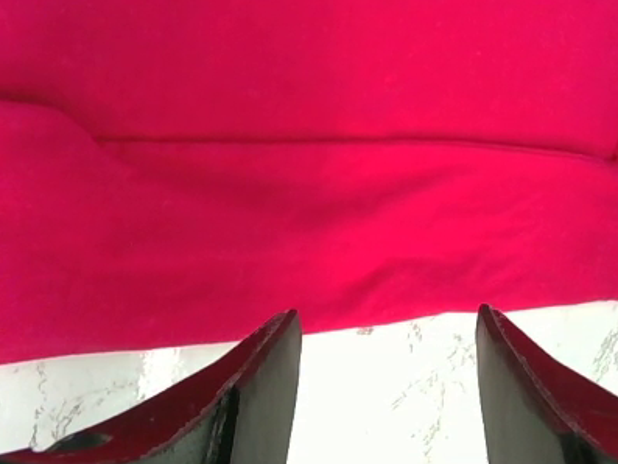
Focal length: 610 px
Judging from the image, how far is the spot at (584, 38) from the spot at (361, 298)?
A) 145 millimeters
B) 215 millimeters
B
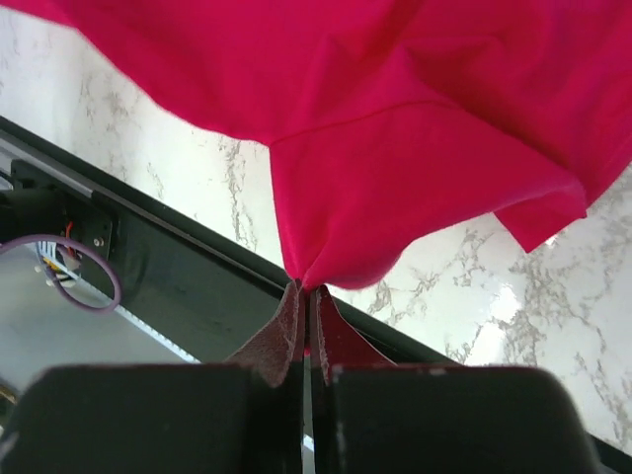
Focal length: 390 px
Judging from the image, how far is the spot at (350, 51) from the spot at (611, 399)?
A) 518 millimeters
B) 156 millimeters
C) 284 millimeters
C
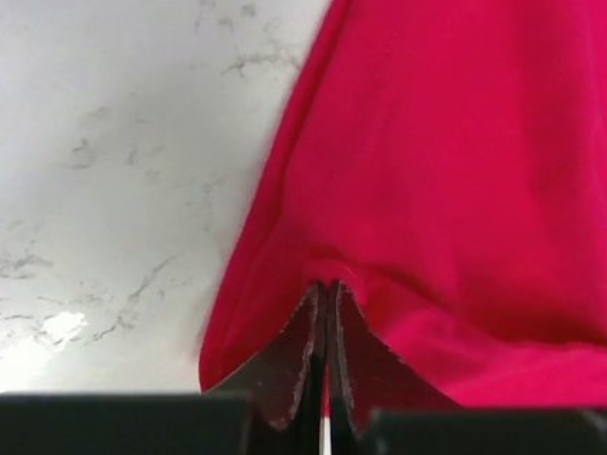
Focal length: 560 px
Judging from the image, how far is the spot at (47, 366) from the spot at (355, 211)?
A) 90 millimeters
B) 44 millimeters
A
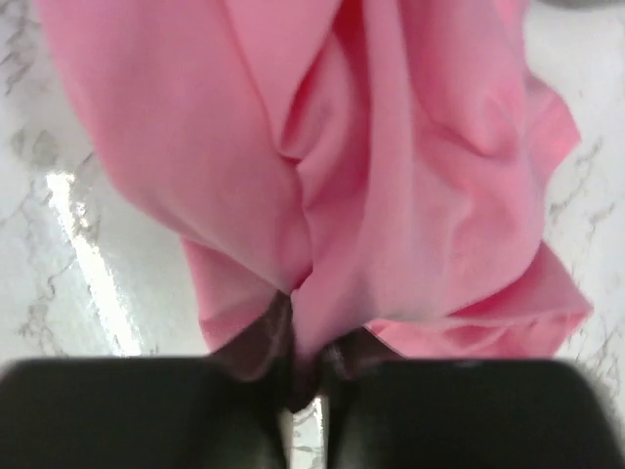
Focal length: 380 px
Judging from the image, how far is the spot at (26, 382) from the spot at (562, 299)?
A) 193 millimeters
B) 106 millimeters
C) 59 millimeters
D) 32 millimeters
A
